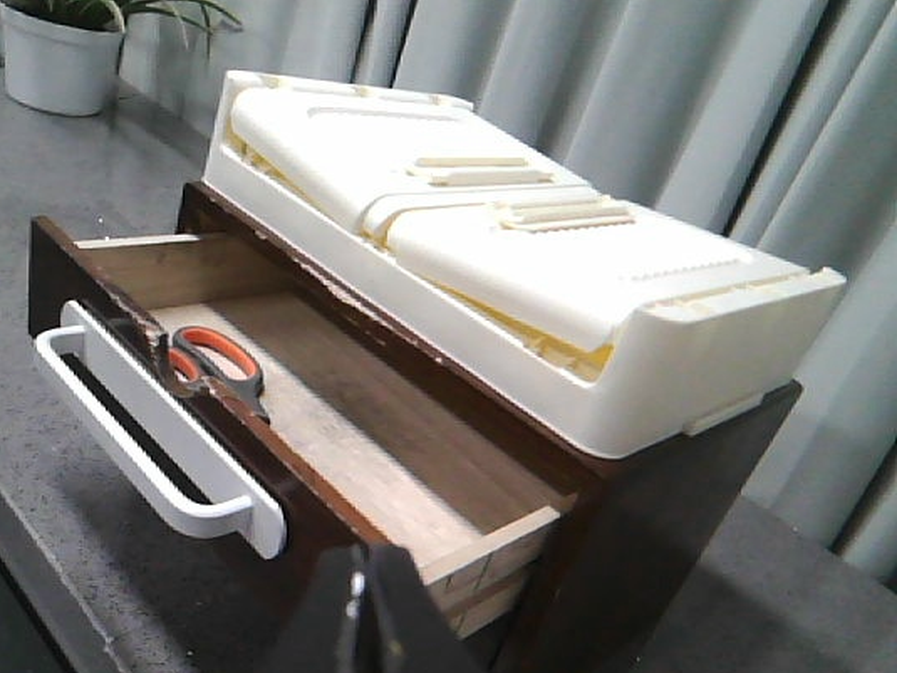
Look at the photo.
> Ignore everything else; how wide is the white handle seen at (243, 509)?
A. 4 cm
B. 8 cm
A. 4 cm
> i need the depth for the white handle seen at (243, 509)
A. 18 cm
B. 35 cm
B. 35 cm
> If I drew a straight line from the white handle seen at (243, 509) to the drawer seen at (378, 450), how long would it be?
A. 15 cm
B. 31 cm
A. 15 cm
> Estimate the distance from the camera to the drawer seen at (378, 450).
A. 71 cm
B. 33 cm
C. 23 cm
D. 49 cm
D. 49 cm
